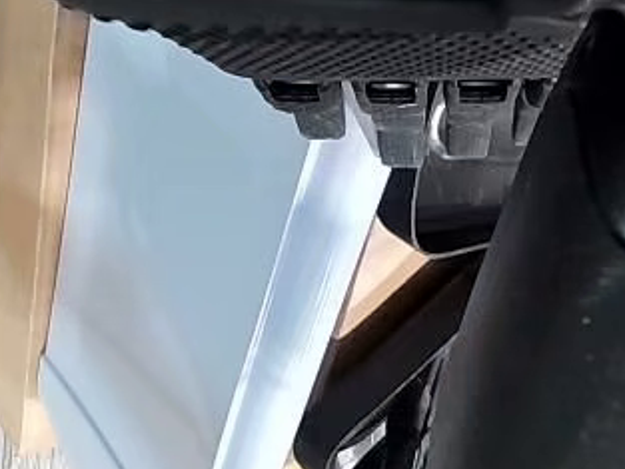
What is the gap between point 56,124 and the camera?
0.48 m

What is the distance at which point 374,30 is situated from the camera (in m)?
0.07

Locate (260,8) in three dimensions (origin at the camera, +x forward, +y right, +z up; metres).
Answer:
(0.064, -0.005, 0.024)

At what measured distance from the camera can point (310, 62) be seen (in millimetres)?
84

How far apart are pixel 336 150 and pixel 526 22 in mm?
182

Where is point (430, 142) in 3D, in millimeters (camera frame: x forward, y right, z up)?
(140, 28, 22)

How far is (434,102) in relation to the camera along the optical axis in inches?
4.71

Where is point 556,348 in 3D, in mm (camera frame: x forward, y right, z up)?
(67, 28, -13)

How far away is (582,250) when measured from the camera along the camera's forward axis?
6.0 cm

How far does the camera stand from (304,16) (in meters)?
0.07

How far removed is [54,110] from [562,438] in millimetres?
464

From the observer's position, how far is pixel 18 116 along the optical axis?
513 mm

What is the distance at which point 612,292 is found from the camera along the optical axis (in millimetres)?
59

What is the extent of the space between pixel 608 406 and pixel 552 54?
0.04 metres

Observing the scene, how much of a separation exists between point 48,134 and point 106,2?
44.4 cm

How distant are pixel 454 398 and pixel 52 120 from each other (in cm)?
44.7

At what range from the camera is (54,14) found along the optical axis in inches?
17.24
